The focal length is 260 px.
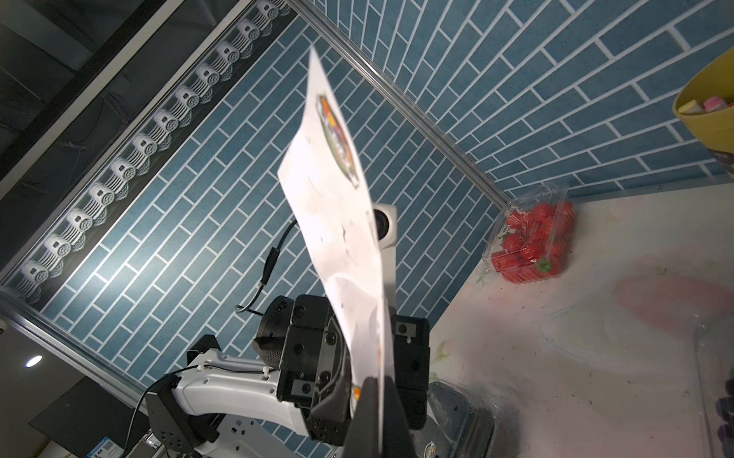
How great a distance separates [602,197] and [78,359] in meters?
1.23

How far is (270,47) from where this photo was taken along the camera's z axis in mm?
729

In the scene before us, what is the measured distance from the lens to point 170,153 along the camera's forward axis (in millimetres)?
686

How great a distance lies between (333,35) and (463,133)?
437 mm

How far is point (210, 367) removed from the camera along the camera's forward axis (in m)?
0.36

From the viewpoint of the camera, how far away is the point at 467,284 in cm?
71.2

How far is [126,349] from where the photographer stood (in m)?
0.67

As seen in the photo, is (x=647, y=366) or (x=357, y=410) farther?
(x=647, y=366)

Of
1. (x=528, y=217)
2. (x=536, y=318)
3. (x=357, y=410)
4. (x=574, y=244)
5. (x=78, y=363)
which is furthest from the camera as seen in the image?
(x=78, y=363)

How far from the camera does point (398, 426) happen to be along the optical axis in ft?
0.23

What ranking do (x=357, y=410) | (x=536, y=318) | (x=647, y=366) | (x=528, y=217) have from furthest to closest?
(x=528, y=217) → (x=536, y=318) → (x=647, y=366) → (x=357, y=410)

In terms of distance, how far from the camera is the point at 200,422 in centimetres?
36.4

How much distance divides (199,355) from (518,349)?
504 mm

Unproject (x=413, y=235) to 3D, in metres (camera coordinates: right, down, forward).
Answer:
(0.140, 0.020, 0.782)

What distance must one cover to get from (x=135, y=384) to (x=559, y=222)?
1.05 metres

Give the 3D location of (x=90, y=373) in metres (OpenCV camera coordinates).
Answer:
(-0.673, 0.328, 0.641)

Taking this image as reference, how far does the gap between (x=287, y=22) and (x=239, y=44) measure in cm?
14.1

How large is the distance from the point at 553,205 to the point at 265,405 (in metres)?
0.59

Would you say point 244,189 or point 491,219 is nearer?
point 244,189

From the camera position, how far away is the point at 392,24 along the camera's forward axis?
23.29 inches

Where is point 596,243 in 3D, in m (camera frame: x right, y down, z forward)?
(0.409, 0.025, 0.456)

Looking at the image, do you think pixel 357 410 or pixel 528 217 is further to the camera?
pixel 528 217

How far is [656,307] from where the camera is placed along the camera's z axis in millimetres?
322
